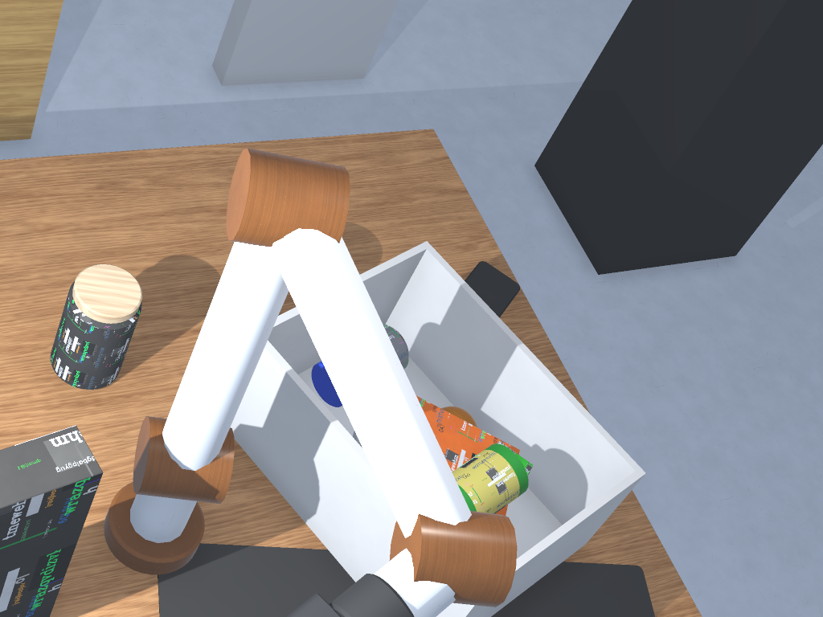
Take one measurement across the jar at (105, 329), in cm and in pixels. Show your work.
Physical size ≈ 8.1 cm
Endpoints: (62, 315), (130, 338)
Size in the image = sqrt((130 - 62)^2 + (338 - 315)^2) = 72 px
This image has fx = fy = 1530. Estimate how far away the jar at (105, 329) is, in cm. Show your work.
Depth = focal length * physical size / size in the image = 1530 * 8.1 / 72 = 172.1 cm
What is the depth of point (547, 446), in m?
1.909
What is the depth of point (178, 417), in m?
1.542
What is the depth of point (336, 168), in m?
1.353
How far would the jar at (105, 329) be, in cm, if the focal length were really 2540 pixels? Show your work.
Depth = focal length * physical size / size in the image = 2540 * 8.1 / 72 = 285.8 cm
